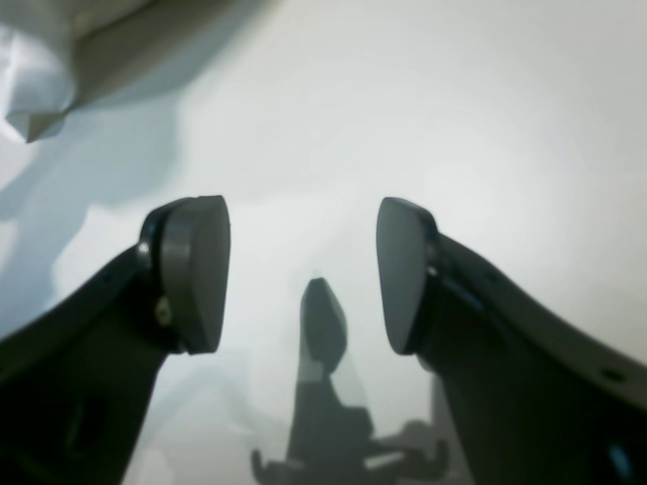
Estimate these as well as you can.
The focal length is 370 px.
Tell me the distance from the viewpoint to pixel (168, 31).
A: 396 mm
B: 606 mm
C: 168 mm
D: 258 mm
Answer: D
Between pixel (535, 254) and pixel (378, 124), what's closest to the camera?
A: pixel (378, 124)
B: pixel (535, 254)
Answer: B
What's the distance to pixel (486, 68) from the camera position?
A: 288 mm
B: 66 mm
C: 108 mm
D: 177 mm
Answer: D
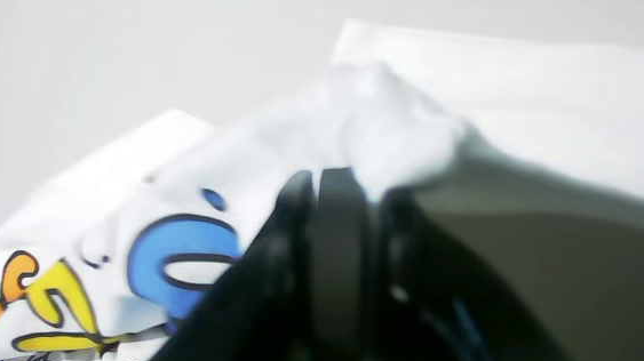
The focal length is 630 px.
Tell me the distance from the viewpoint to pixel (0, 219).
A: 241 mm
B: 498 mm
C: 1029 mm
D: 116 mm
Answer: B
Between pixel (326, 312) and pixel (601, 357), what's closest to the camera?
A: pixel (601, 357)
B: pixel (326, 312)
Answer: B
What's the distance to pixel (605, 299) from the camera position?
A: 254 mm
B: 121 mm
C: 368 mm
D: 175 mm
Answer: D
